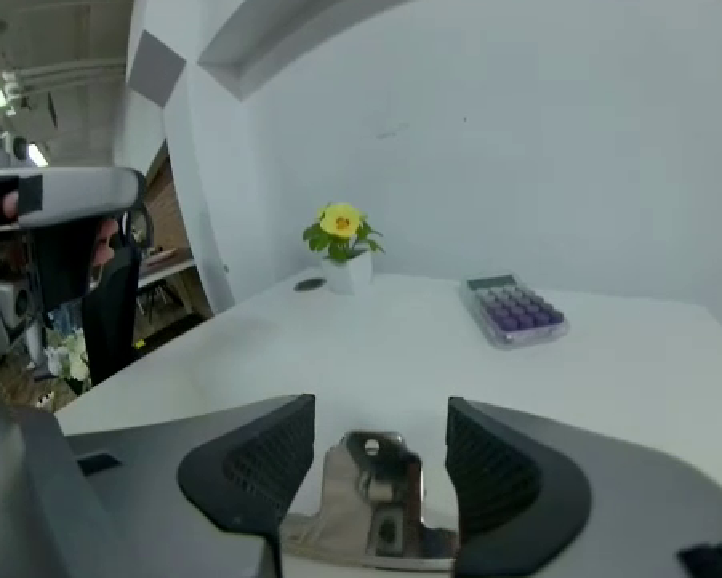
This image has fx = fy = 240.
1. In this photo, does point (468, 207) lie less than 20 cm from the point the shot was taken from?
no
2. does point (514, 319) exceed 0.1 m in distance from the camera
yes
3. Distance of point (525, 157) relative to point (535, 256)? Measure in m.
0.193 m
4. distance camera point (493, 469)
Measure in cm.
5.8 cm
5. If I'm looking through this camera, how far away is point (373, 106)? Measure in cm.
46.6 cm
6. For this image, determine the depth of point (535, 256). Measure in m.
0.403 m
